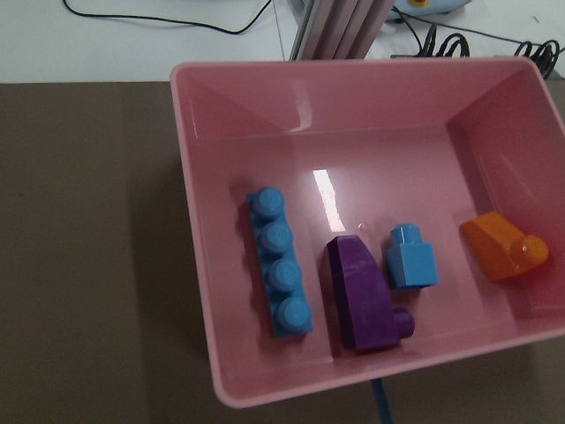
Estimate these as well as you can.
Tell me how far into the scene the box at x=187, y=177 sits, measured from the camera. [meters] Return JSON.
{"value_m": 0.272}
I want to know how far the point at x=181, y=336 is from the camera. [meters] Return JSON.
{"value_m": 0.333}
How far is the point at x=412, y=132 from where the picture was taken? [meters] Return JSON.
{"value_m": 0.445}
